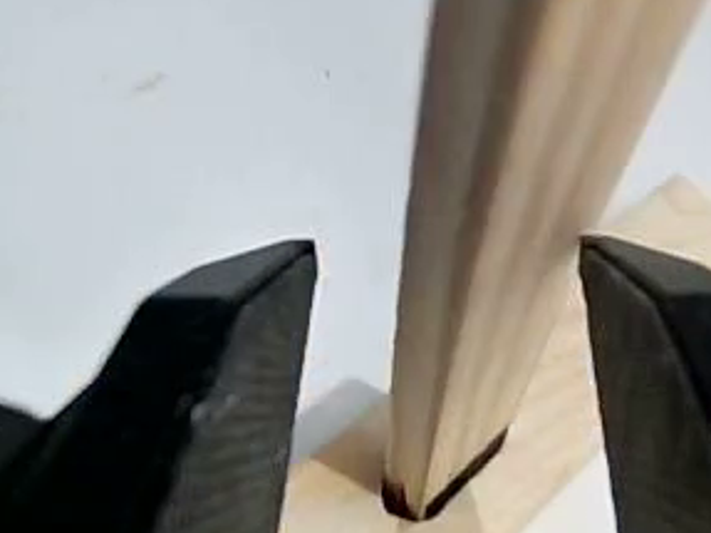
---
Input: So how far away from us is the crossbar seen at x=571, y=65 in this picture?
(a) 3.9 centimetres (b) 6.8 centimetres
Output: b
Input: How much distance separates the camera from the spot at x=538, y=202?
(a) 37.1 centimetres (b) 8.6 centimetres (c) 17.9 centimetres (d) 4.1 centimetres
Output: b
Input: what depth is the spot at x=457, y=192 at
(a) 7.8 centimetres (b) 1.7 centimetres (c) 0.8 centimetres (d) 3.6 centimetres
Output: a
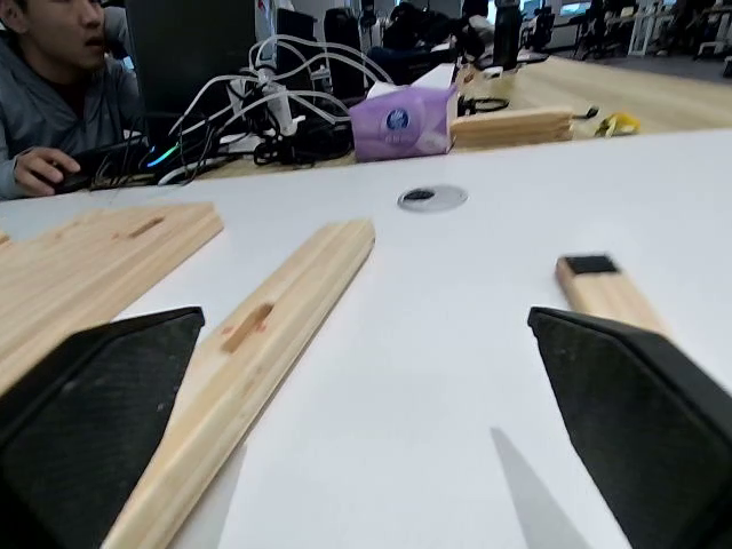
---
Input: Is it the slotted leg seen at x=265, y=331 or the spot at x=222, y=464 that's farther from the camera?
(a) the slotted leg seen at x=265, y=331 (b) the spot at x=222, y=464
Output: a
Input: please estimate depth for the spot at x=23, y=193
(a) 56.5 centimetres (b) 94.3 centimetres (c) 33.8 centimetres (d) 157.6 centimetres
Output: a
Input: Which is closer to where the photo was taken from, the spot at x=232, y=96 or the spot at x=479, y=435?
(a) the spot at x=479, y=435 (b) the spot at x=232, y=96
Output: a
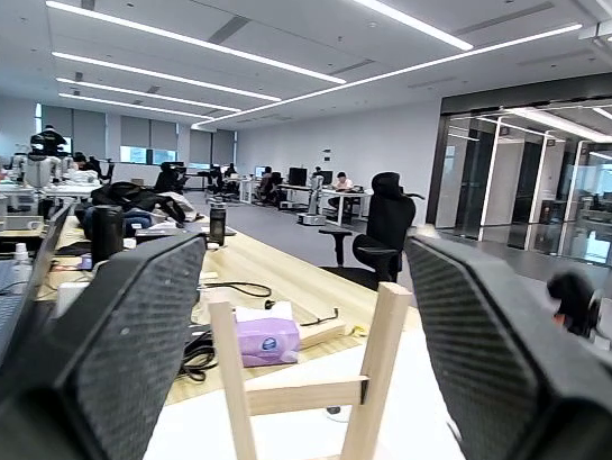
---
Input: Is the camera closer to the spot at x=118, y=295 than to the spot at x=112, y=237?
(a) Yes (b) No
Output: a
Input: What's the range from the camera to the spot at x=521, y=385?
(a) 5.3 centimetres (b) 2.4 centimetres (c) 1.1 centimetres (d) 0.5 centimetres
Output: a
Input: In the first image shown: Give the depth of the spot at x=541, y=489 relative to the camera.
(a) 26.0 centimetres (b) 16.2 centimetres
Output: b
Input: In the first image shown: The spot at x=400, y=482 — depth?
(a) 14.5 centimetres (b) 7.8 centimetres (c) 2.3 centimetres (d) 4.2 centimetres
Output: a
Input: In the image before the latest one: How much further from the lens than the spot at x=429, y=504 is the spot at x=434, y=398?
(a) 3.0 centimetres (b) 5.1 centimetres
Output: a
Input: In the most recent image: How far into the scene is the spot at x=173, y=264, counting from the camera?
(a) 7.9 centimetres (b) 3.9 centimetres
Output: a
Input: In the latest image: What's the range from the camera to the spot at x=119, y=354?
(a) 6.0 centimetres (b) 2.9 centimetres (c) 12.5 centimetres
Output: a
